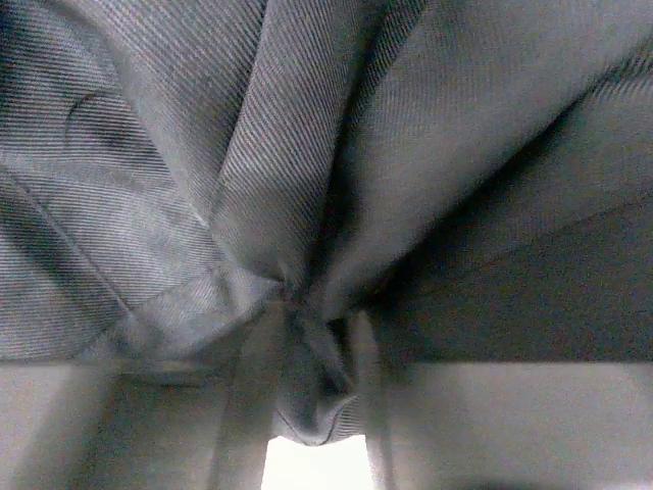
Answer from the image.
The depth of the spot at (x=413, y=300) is 11.8 centimetres.
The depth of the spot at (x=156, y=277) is 14.4 centimetres.
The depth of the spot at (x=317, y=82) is 8.8 centimetres.
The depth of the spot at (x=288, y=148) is 9.4 centimetres.
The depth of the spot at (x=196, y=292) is 14.7 centimetres.
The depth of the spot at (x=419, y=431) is 4.3 centimetres.
